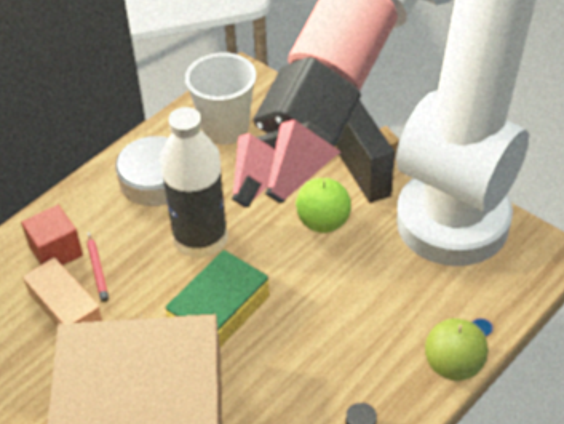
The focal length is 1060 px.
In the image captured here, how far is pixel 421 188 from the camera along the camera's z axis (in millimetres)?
1154

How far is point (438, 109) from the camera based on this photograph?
40.87 inches

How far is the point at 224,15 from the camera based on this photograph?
2.189m

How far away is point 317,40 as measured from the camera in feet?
2.489

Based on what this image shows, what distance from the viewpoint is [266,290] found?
42.77 inches

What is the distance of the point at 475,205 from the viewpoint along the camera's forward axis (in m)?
1.052

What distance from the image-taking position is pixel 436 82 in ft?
8.928
